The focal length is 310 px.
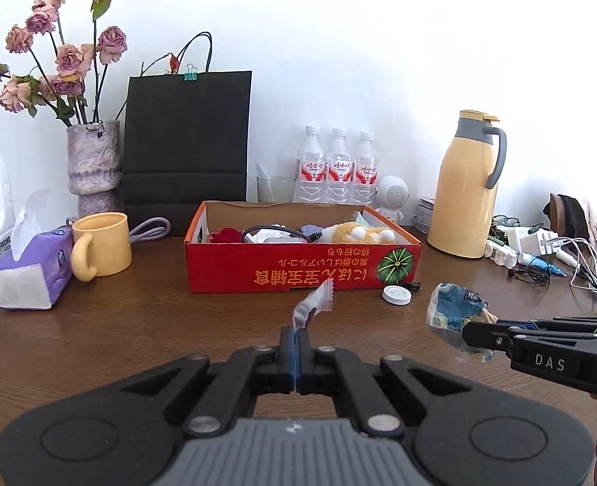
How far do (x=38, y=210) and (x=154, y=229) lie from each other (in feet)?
0.752

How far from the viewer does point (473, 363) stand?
0.278 metres

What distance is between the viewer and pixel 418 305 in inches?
15.50

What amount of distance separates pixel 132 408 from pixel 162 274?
0.398 metres

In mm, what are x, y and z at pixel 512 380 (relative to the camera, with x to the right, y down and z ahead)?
(234, 145, 248)

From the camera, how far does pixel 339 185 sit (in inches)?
26.19

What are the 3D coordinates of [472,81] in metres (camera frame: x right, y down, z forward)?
(0.485, -0.458, 0.674)

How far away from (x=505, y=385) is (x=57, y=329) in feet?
1.649

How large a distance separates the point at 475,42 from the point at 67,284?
1.097 m

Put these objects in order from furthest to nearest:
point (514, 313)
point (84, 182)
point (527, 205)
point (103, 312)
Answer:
point (527, 205), point (84, 182), point (514, 313), point (103, 312)

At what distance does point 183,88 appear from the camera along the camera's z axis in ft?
1.646

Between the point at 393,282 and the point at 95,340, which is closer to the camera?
the point at 95,340

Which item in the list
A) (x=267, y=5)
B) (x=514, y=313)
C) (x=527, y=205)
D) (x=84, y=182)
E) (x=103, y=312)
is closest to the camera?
(x=103, y=312)

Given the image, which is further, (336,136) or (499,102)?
(499,102)

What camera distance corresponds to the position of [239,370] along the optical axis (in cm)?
8.3

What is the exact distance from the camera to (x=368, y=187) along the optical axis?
0.676m

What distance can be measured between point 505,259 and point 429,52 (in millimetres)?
543

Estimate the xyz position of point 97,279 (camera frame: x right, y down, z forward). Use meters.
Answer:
(-0.301, 0.051, 0.386)

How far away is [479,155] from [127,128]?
696mm

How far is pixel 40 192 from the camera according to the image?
32.5 centimetres

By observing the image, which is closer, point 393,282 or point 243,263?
point 243,263

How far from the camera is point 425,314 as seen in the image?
1.229 feet

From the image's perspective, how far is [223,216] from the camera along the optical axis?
1.882ft
